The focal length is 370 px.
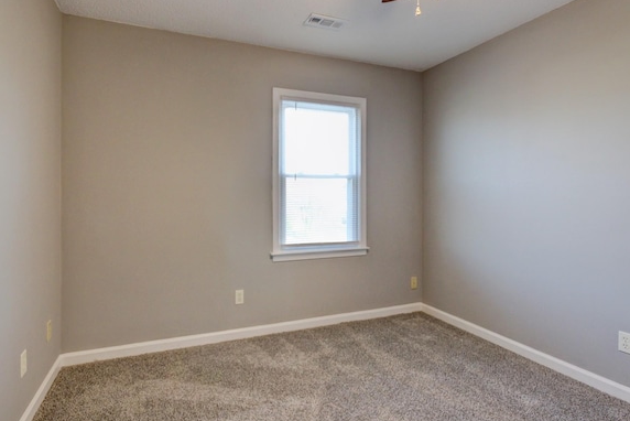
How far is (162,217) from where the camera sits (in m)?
2.88

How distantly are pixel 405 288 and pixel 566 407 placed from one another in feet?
5.96

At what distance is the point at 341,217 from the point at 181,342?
179 cm

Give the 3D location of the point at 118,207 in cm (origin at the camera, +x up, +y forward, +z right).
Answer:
(2, 275, -150)

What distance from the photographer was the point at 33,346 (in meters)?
2.06

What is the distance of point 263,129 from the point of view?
126 inches

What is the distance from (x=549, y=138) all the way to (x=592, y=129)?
11.1 inches

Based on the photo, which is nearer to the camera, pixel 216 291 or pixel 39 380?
pixel 39 380

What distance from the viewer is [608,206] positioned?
7.71 feet

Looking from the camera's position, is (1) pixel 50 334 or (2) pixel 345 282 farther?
(2) pixel 345 282

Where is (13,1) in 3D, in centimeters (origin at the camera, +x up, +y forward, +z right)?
(102, 177, -148)

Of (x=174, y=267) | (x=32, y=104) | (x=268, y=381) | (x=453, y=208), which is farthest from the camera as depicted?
(x=453, y=208)

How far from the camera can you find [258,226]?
322 centimetres

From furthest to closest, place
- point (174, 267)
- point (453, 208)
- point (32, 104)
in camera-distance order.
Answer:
point (453, 208) → point (174, 267) → point (32, 104)

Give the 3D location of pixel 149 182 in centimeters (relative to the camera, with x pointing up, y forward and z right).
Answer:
(22, 283, -130)

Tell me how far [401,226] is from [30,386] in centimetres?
320

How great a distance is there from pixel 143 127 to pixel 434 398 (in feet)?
9.12

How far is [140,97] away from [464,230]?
118 inches

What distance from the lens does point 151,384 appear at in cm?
236

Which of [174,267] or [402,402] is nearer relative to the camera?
[402,402]

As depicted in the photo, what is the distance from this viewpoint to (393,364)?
2691 mm

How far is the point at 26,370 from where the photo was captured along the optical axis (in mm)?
1944

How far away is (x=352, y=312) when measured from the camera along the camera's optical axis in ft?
11.9
